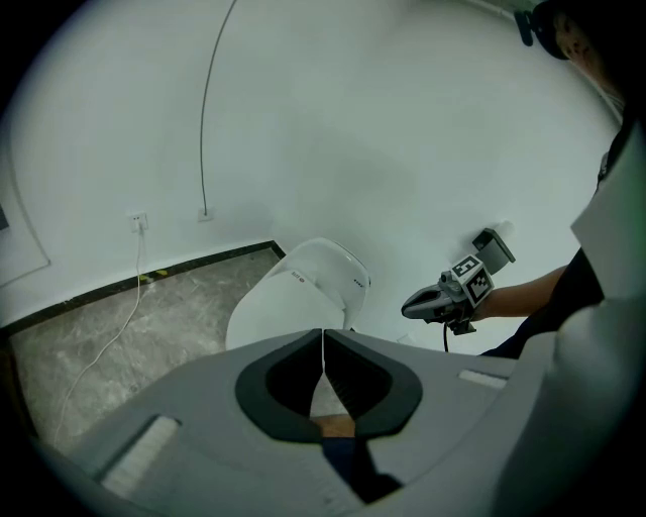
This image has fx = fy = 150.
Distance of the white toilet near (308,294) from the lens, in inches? Approx. 24.7 inches
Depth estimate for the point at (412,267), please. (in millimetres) Approx. 782 millimetres
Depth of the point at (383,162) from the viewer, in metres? Approx. 0.727 metres
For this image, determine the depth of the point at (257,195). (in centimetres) Approx. 89.5 centimetres
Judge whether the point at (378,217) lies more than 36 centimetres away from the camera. Yep
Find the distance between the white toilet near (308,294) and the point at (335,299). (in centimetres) Approx. 13.8 centimetres
